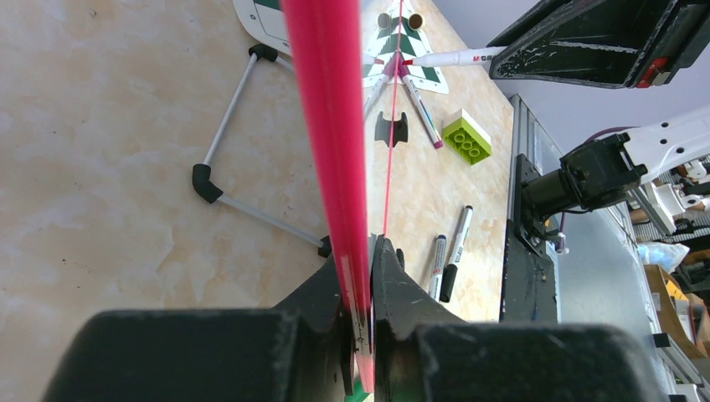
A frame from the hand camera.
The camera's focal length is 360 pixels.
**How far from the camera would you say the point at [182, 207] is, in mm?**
I'd estimate 216 mm.

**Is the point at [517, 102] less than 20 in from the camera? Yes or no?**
No.

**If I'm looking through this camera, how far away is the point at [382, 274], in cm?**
Roughly 10.8 cm.

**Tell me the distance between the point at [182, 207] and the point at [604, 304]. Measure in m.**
0.709 m

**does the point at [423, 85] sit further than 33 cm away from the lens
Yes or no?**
Yes.

